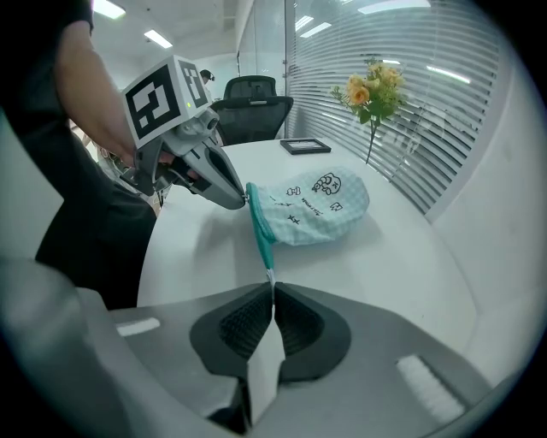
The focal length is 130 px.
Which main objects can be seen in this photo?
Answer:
Grippers, pouch, table, flowers, dark flat frame, chair, blinds, person
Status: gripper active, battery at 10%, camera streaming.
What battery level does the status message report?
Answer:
10%
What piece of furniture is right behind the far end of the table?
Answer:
A black office chair
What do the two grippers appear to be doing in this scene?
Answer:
Zipping or unzipping a pouch
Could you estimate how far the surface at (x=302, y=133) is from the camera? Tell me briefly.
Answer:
Roughly 76.7 centimeters.
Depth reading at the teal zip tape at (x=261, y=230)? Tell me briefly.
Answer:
I'd say 15.2 centimeters.
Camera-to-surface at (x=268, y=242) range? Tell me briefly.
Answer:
About 15.1 centimeters.
